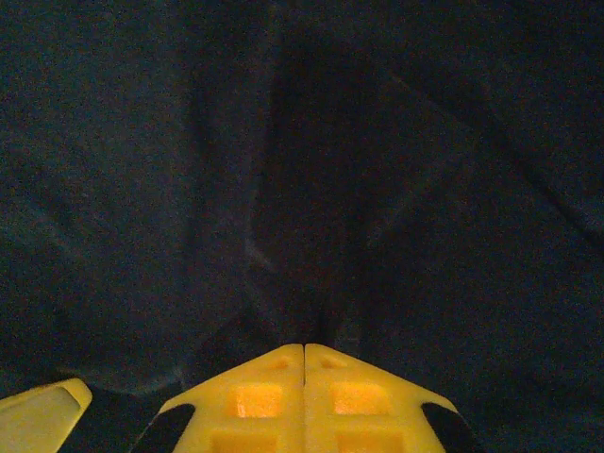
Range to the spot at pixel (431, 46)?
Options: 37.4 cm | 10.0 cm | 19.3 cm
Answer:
10.0 cm
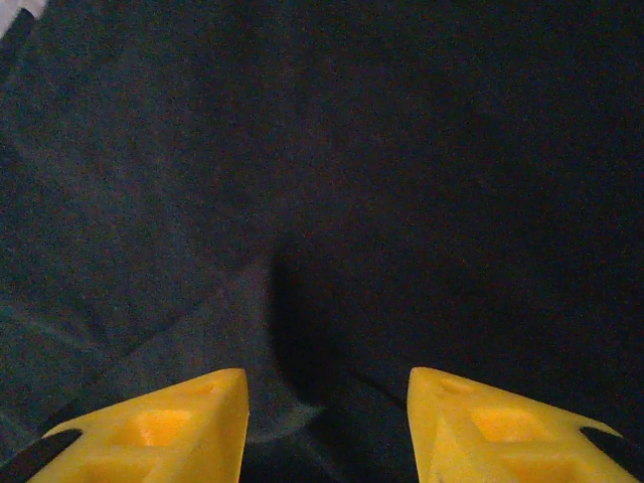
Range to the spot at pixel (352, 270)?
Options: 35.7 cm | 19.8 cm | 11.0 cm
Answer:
11.0 cm
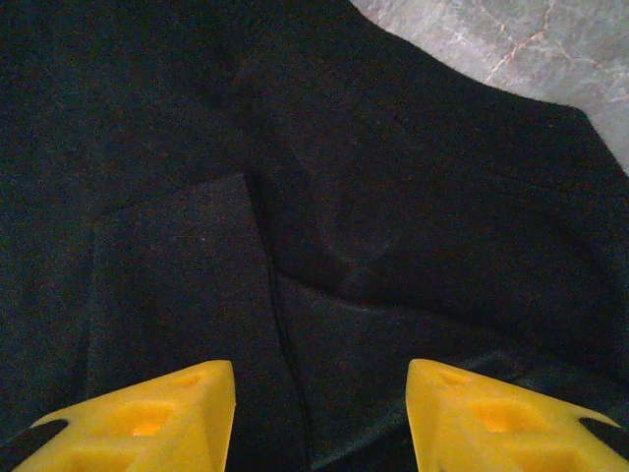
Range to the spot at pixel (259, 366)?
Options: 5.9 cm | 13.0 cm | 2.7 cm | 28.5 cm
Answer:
13.0 cm
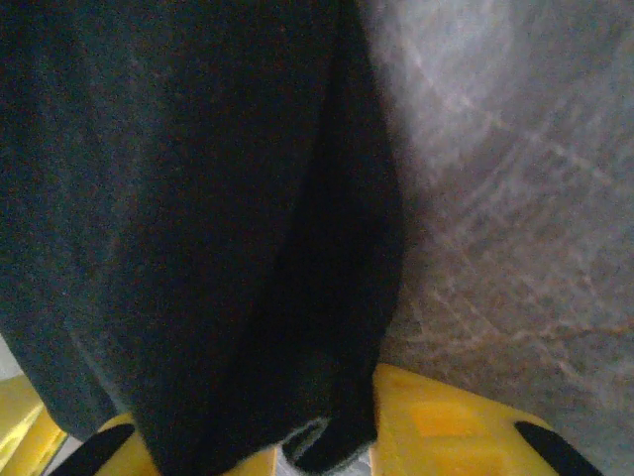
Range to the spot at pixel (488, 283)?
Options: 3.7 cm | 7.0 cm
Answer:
7.0 cm
